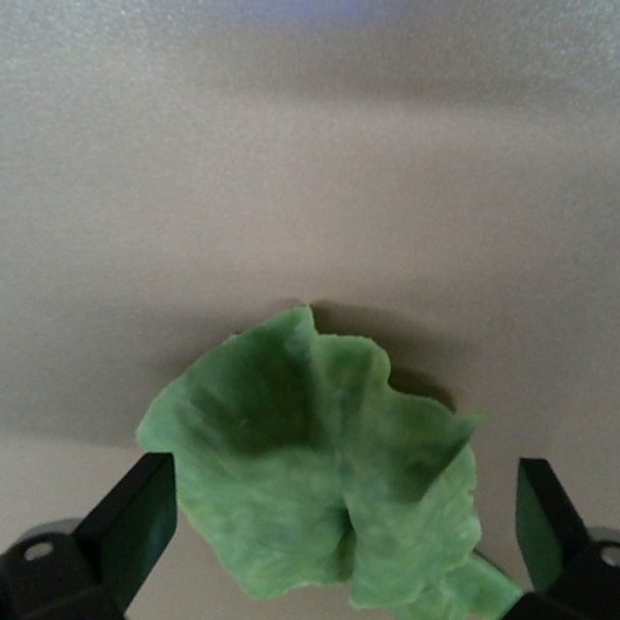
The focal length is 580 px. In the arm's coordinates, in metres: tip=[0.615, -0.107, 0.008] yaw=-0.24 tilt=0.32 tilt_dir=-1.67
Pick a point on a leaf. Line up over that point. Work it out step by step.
Leaf: at (312, 479)
Spot straight below the gripper: (347, 486)
Error right in the picture ≈ -0.009 m
Error up in the picture ≈ 0.005 m
Picture right, in the arm's axes = (cos(yaw), sin(yaw)) = (cos(-0.24), sin(-0.24)) = (0.971, -0.238)
Picture up, in the arm's axes = (-sin(yaw), cos(yaw)) = (0.238, 0.971)
Move = error right × picture right + error up × picture up = -0.009 × (0.971, -0.238) + 0.005 × (0.238, 0.971) = (-0.008, 0.007) m
Target = tip + move = (0.615, -0.107) + (-0.008, 0.007) = (0.607, -0.100) m
Length of the move = √((-0.008)² + 0.007²) = 0.011 m
Lined up to begin with (within 0.02 m)? 0.011 < 0.02, so yes
